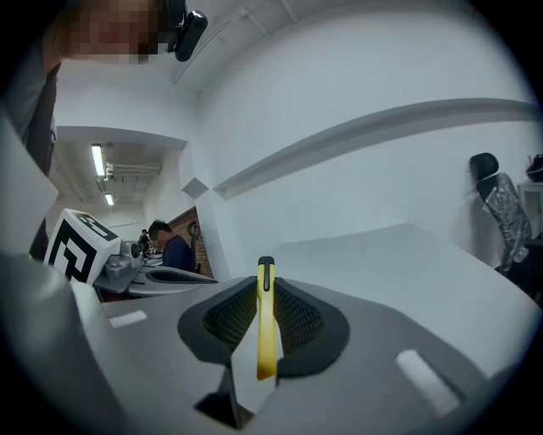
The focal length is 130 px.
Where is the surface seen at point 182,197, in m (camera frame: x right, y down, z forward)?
(-1.481, -0.298, 1.905)

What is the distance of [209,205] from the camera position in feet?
4.437

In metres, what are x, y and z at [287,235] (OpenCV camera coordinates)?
(0.144, 0.180, 1.106)

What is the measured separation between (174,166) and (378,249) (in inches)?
122.54

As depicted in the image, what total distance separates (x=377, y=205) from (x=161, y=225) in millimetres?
1839

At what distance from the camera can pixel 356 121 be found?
0.622 meters

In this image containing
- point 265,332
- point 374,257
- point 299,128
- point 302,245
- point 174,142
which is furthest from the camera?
point 174,142

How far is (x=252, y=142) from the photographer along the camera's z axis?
99.4 centimetres

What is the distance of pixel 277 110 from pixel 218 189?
0.994 m

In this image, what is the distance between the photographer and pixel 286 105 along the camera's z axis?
799 mm

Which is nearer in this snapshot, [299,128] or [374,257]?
[374,257]

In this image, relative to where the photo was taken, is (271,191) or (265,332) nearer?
(265,332)

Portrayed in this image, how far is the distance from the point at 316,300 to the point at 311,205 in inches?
37.41

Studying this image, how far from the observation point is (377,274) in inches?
26.82

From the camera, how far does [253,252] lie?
134.4 cm

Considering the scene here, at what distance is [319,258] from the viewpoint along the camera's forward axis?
0.971 metres

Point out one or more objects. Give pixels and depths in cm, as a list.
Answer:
- yellow utility knife (265,328): 8.1 cm

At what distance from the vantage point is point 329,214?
2.952 feet
